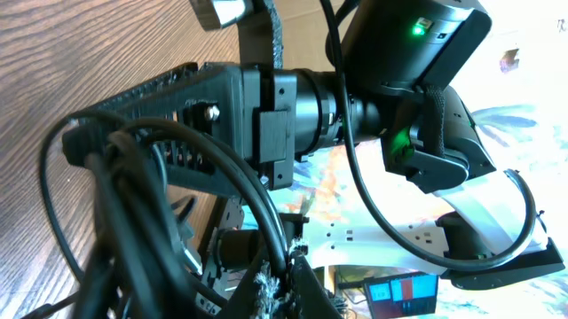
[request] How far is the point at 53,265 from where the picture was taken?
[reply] 256 mm
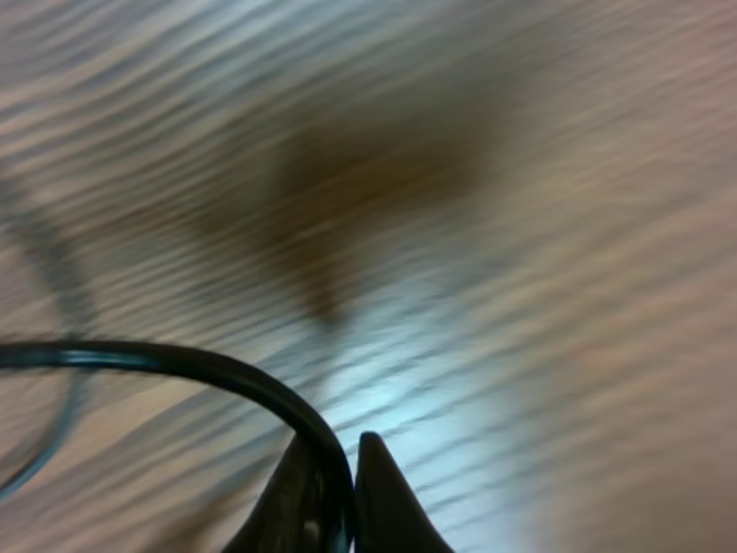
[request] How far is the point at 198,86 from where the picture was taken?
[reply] 100 mm
